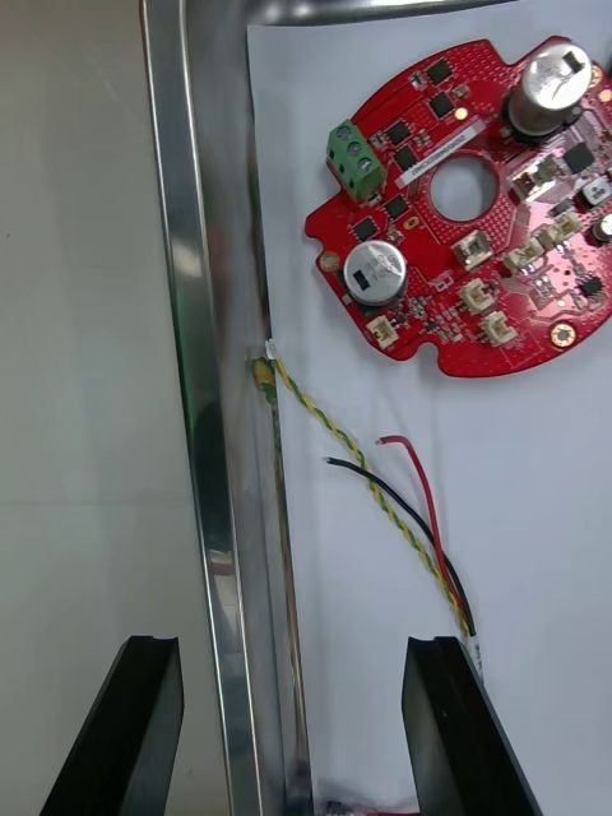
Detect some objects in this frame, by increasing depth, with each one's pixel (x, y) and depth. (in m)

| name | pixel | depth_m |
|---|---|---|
| shiny metal tray | [198, 63] | 0.119 |
| red circuit board | [561, 298] | 0.136 |
| white paper sheet | [518, 467] | 0.162 |

